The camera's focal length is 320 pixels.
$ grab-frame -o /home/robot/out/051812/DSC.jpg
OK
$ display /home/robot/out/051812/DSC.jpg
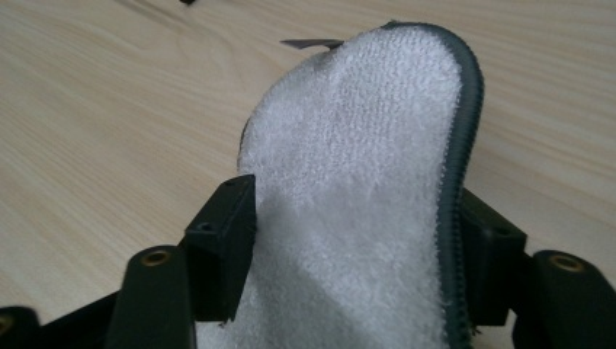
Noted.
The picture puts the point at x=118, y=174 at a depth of one hundred fifty millimetres.
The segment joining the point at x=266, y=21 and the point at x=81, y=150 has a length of one hundred twenty-two millimetres.
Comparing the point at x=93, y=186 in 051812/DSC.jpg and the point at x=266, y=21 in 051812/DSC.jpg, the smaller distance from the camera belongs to the point at x=93, y=186 in 051812/DSC.jpg.
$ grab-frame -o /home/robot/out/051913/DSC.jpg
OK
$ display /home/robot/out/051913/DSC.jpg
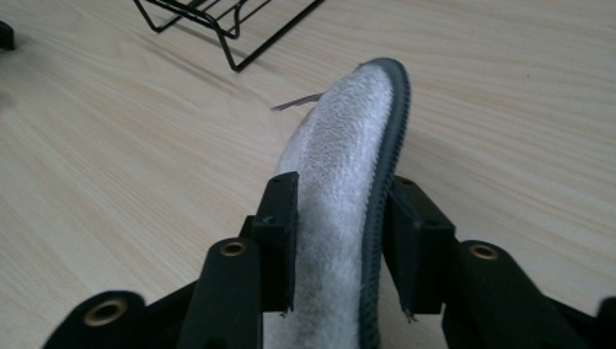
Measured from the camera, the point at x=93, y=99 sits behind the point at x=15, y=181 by thirty-five millimetres.
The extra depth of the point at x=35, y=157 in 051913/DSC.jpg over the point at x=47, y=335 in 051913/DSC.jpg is sixty-six millimetres.
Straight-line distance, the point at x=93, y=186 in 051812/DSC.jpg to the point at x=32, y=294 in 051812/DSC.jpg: forty-nine millimetres.
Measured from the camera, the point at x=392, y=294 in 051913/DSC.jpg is one hundred forty-five millimetres away.
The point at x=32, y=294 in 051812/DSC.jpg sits one hundred thirty millimetres from the camera.
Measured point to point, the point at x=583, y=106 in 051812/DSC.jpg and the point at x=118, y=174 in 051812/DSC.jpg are two hundred fifteen millimetres apart.
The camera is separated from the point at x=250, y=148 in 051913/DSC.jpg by two hundred millimetres.
